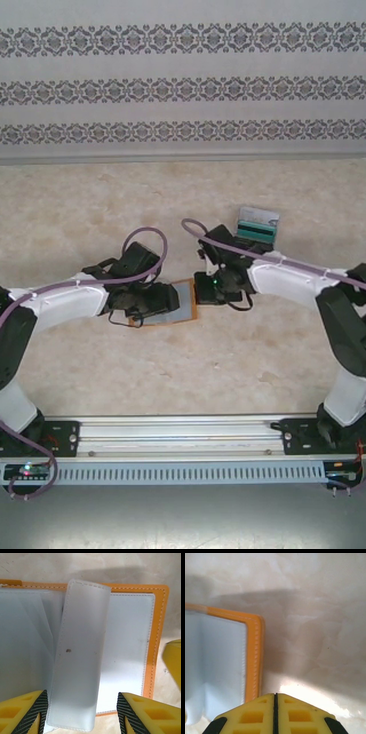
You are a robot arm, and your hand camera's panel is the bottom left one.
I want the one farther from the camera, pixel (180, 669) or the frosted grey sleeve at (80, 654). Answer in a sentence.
Between pixel (180, 669) and the frosted grey sleeve at (80, 654), the more distant from the lens is pixel (180, 669).
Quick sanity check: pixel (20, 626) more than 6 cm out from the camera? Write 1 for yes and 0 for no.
1
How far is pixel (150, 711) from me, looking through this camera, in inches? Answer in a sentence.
Pixel (150, 711) appears at a camera distance of 2.9 in.
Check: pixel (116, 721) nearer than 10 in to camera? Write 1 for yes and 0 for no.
1
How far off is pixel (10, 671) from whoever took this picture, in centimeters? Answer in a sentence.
Looking through the camera, pixel (10, 671) is about 8.5 cm away.
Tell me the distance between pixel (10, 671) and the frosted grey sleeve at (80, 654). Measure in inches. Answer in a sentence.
A straight line from pixel (10, 671) to the frosted grey sleeve at (80, 654) would be 1.7 in long.
